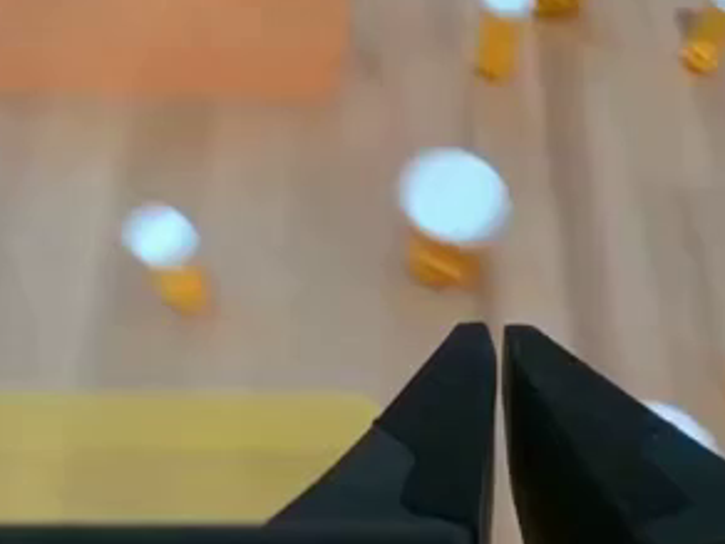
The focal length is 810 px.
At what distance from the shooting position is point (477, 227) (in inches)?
13.74

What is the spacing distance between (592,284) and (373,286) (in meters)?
0.112

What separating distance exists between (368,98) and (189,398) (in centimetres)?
19.3

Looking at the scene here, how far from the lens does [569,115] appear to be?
454 millimetres

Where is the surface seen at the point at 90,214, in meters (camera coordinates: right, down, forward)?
(-0.139, -0.030, 0.425)

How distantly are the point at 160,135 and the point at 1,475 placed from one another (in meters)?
0.187

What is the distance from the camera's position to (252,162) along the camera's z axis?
439mm

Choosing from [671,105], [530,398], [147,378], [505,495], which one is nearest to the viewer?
[530,398]

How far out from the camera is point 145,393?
0.385 metres

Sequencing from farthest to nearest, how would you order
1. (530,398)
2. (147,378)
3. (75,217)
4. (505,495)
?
(75,217) → (147,378) → (505,495) → (530,398)

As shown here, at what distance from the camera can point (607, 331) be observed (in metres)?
0.397

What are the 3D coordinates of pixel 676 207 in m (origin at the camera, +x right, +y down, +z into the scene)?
(0.173, -0.035, 0.428)

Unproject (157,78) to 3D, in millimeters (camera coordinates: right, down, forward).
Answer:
(-110, -106, 440)

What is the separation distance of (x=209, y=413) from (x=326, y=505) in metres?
0.328

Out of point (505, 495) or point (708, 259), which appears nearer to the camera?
point (505, 495)

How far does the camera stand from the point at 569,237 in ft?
1.379

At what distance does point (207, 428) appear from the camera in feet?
1.240

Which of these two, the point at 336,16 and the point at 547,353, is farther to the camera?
the point at 336,16

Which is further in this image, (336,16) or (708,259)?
(336,16)

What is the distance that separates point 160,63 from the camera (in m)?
0.428

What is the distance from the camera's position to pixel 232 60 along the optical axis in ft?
1.398

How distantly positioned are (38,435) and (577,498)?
0.351 meters

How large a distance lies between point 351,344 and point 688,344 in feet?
0.555
